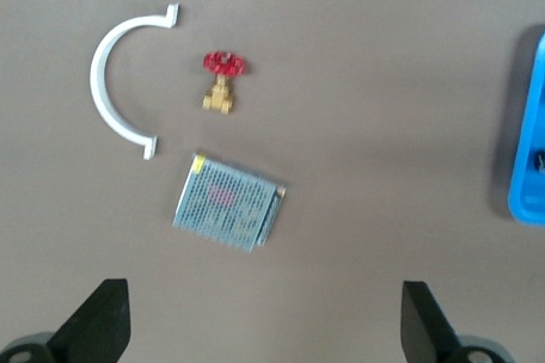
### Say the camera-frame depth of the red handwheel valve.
564 mm

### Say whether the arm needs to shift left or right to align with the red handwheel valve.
left

